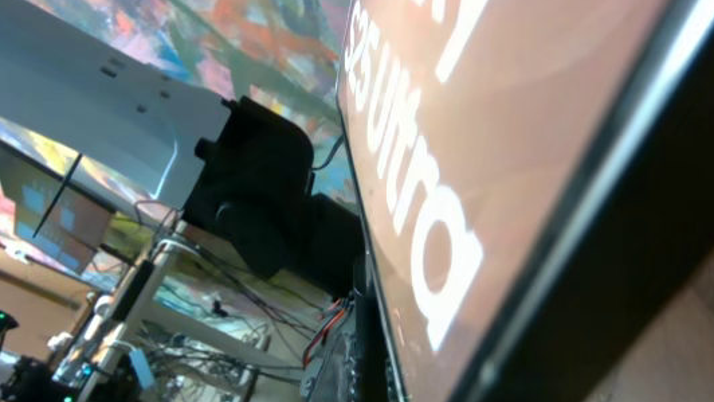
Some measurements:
> Which of the surface at column 332, row 100 and the surface at column 187, row 96 is at the greater distance from the camera?
The surface at column 332, row 100
> is the surface at column 54, row 280 closer than 190 centimetres to the camera
(yes/no)
No
> How big is the depth gap between the surface at column 185, row 46 and the surface at column 133, row 164 in cm? Round it. Write numbers in words.
Seventy-six centimetres
> Which sits closer to the camera, the surface at column 277, row 84 or the surface at column 101, row 69, in this frame?
The surface at column 101, row 69
> Work out how far the surface at column 185, row 46 is from the surface at column 332, row 100. Report lengths in cm. Round it. Write numbers in words.
Thirty-six centimetres
> Tell me how far it is between the surface at column 54, row 280 and the surface at column 277, row 84. Report lengths in cm. Round it. Write numbers in words.
Three hundred twenty-three centimetres
